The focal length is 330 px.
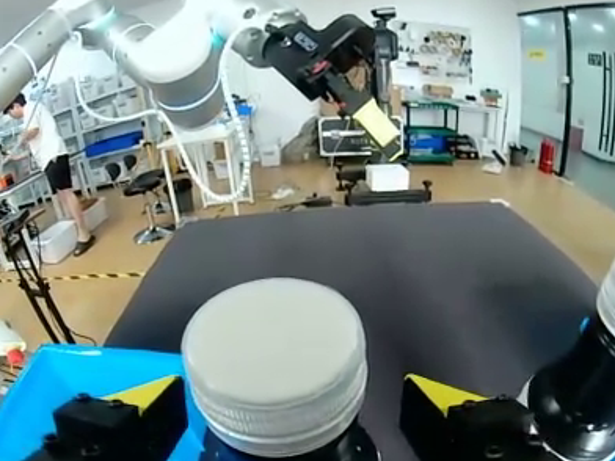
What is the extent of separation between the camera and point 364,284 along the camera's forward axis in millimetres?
412

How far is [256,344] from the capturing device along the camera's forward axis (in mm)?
82

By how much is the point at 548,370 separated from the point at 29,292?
158.6cm

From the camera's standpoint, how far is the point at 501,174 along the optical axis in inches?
131.32

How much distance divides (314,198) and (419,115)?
2.141 m

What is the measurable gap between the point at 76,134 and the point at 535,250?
489.7 cm

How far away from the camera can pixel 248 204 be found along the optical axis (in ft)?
9.245

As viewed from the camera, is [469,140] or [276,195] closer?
[276,195]

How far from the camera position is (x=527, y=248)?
461 mm

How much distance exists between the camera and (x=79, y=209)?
233.3 centimetres

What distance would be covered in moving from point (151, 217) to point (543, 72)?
503.9 centimetres

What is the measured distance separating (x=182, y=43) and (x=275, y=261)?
1.089 ft

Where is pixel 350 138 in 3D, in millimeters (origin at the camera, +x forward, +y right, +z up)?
(3529, 467, 1012)

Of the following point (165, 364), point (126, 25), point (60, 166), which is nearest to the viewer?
point (165, 364)

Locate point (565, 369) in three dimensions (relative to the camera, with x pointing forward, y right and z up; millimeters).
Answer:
(96, 106, -53)

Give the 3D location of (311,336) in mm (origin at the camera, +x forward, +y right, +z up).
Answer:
(83, 1, -27)

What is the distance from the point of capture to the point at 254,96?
3.877m

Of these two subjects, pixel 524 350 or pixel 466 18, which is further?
pixel 466 18

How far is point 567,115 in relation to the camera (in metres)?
3.075

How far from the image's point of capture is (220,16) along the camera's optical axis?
34.5 centimetres

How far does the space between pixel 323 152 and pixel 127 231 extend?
222.0 cm

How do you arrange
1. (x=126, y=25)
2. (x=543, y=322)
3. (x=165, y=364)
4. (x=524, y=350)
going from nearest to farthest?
(x=165, y=364)
(x=524, y=350)
(x=543, y=322)
(x=126, y=25)
